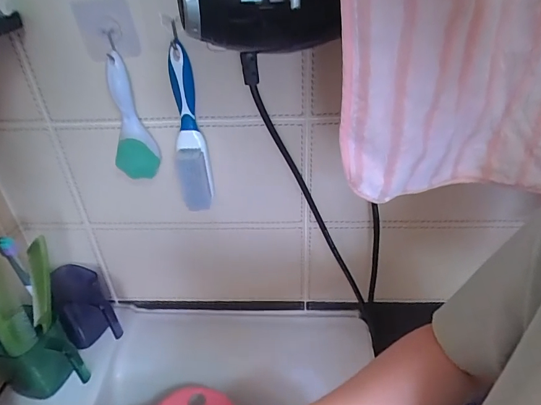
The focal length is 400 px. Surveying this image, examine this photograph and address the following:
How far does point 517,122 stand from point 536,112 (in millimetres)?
13

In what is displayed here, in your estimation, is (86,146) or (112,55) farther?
(86,146)

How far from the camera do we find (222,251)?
57.4 cm

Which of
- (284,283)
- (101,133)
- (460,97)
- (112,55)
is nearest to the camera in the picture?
(460,97)

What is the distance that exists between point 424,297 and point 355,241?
15.8cm

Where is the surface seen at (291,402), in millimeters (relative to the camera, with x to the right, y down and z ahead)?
(30, 284, 563)

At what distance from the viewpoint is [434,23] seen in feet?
0.714

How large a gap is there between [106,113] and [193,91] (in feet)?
0.359

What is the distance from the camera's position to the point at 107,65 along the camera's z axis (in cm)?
41.8

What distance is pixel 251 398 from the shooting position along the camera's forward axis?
56.4 cm

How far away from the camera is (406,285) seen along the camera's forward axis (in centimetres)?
59.8

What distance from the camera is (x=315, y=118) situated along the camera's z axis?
449 mm

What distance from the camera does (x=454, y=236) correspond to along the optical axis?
0.540m

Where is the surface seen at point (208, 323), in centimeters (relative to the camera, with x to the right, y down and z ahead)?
(-9.8, 19.1, 62.8)

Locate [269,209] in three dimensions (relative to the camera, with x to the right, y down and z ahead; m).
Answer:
(-0.001, 0.009, 0.528)

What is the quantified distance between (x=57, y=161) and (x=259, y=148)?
25.4cm

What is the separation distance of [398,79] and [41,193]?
19.02 inches

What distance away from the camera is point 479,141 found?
307 millimetres

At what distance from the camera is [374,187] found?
0.967 ft

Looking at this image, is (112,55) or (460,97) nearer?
(460,97)

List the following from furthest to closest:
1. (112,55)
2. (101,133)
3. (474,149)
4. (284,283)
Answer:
(284,283) → (101,133) → (112,55) → (474,149)

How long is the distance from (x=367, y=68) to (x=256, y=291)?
1.467ft

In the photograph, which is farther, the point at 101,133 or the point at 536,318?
the point at 101,133
